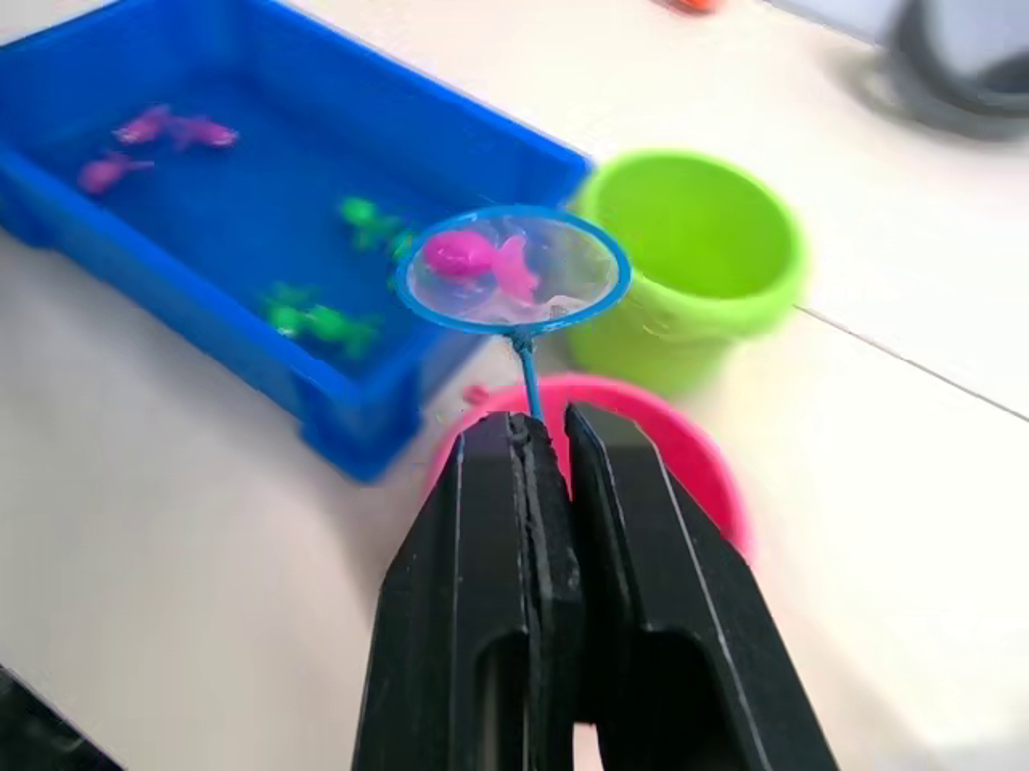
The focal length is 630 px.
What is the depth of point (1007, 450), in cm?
35.8
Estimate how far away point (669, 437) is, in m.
0.257
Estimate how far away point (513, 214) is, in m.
0.225
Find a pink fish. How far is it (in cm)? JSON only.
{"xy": [140, 129], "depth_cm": 38.1}
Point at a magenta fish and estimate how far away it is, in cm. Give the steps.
Pixel: (201, 129)
Edge pixels: (174, 134), (233, 130)
Size in the image = sqrt((233 - 174)**2 + (134 - 130)**2) = 59 px
Physical size ~ 3.5 cm
Depth = focal length * physical size / size in the image = 630 * 3.5 / 59 = 37.4 cm
